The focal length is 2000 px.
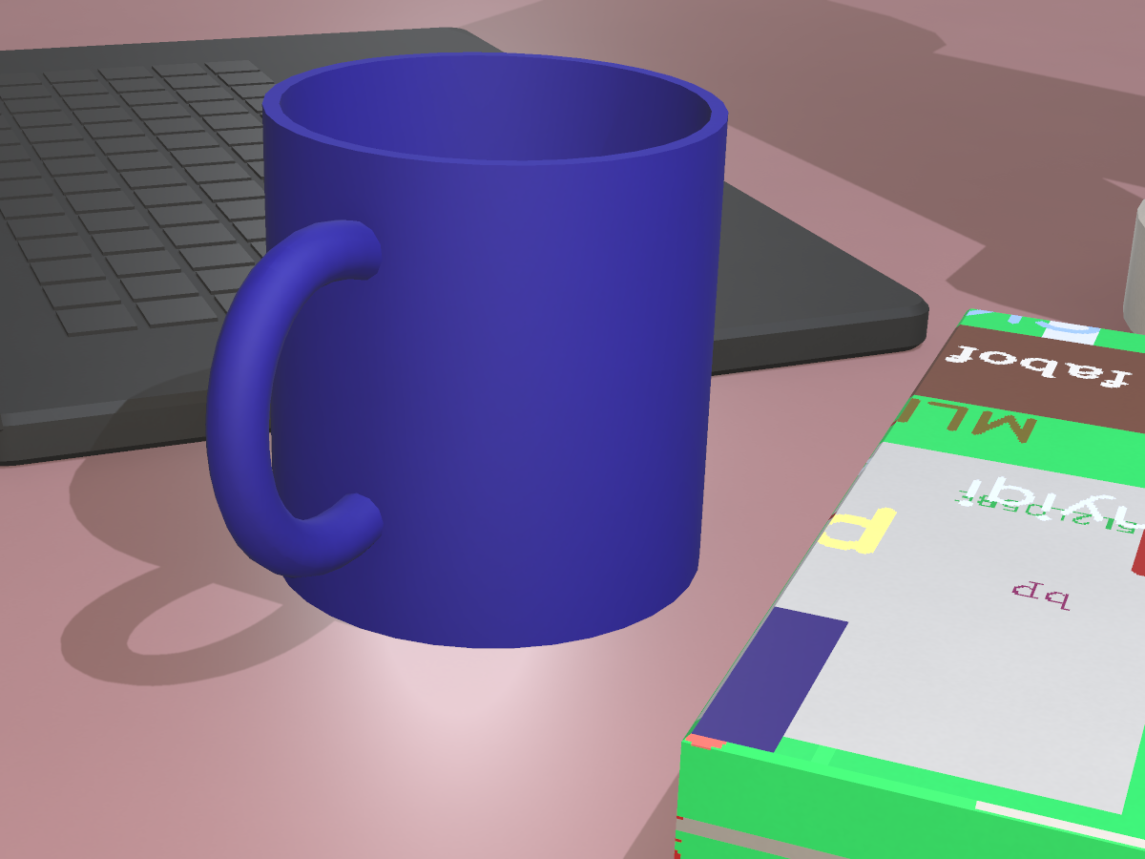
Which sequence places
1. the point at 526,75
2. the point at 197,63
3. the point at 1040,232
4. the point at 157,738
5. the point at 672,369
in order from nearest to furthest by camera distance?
the point at 157,738, the point at 672,369, the point at 526,75, the point at 1040,232, the point at 197,63

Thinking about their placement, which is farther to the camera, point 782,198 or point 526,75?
point 782,198

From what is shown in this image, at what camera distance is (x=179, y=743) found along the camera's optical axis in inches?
12.83

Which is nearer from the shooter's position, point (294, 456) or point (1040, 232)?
point (294, 456)

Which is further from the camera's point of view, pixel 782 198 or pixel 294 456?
pixel 782 198

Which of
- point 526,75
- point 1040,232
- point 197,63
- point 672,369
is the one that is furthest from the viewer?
point 197,63

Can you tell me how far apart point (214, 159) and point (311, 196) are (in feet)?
0.89

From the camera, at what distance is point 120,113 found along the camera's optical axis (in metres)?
0.65

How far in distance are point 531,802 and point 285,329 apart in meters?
0.08

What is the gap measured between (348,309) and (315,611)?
0.06 meters

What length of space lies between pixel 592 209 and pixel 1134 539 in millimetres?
108

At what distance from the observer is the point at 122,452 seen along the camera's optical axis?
43.2 centimetres

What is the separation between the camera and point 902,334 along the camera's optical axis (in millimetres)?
501

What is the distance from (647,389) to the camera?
351 mm

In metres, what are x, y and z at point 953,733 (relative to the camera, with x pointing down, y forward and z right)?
(0.034, 0.221, 0.042)

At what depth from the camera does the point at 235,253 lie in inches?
20.43

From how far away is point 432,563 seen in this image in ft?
1.16

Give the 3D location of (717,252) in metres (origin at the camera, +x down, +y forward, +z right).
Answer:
(-0.032, 0.363, 0.026)

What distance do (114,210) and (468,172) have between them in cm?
25.4

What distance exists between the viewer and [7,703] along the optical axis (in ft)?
1.10

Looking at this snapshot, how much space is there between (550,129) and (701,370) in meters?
0.07

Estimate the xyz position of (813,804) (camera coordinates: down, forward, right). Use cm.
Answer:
(4.0, 21.6, 2.6)

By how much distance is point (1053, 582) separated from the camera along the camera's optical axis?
256mm
